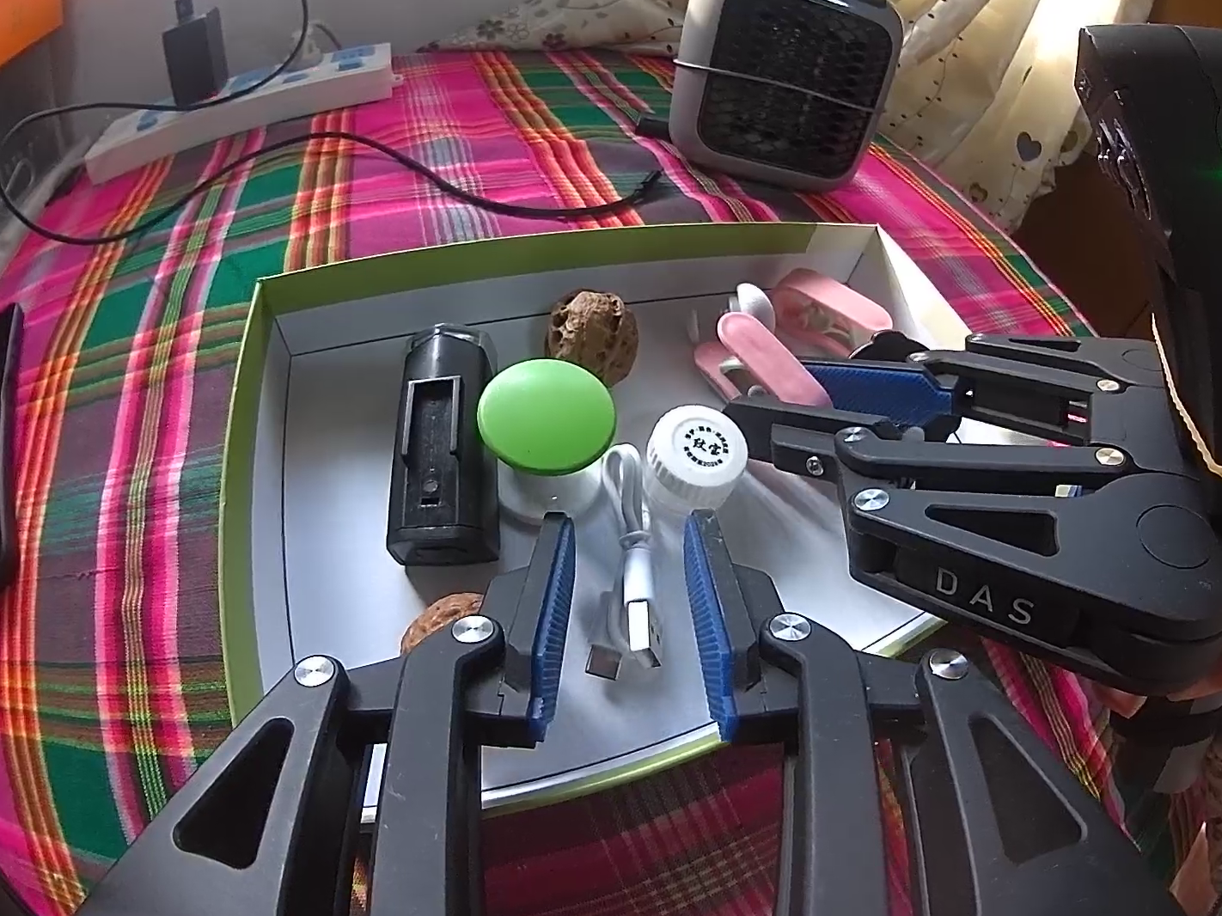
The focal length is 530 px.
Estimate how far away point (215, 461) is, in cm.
12.8
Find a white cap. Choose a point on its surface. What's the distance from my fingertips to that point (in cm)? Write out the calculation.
Where the fingertips would meet: pixel (625, 530), depth ≈ 13.1 cm
White cap: pixel (696, 449), depth ≈ 13.8 cm
Forward = object depth - fingertip depth = 13.8 - 13.1 = 0.7 cm
Right of the fingertips ≈ 1.9 cm
Down from the fingertips ≈ -2.0 cm
Total distance = √(forward² + right² + down²) = √(0.7² + 1.9² + (-2.0)²) = 2.8 cm
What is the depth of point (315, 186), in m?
0.219
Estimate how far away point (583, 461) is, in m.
0.117
